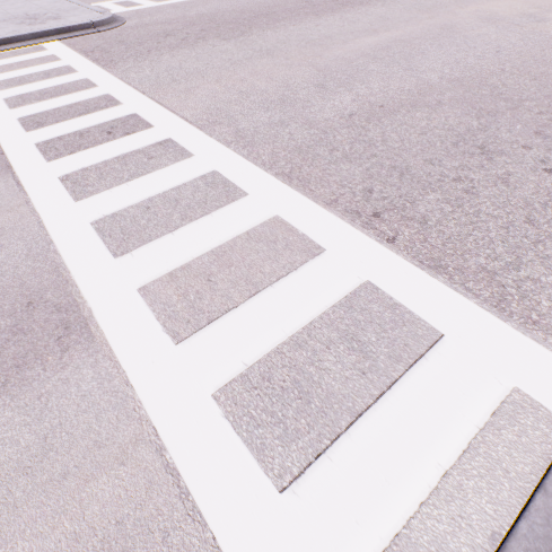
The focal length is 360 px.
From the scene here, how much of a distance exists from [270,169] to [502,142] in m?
3.61

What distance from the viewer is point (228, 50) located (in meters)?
9.25

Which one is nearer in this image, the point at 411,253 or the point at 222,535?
the point at 222,535

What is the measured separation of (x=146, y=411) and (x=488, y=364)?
2.74 m

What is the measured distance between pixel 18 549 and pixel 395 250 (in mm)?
3878

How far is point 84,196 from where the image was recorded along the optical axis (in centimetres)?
469

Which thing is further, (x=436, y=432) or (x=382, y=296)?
(x=382, y=296)

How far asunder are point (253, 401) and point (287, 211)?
240 centimetres

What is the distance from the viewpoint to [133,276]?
147 inches

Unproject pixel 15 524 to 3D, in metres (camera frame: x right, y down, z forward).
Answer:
(-1.66, 1.56, 2.33)

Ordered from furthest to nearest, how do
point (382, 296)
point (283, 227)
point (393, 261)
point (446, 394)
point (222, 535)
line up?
point (283, 227) > point (393, 261) > point (382, 296) > point (446, 394) > point (222, 535)

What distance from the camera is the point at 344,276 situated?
3.76 metres

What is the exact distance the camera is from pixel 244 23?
11341 millimetres

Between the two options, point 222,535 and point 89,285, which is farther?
point 89,285

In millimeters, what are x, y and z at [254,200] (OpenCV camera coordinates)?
(-291, -1003, 4627)

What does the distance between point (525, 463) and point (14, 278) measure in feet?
15.5

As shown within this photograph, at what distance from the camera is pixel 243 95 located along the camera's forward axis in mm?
7051

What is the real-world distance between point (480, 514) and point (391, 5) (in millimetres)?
15569

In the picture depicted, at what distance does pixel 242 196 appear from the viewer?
15.4 feet

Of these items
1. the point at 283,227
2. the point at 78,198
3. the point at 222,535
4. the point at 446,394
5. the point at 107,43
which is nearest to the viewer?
the point at 222,535

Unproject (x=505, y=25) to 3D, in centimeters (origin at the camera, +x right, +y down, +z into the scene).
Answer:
(662, -730, 1030)

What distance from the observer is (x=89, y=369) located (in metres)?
3.03

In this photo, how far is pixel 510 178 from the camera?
4934 mm
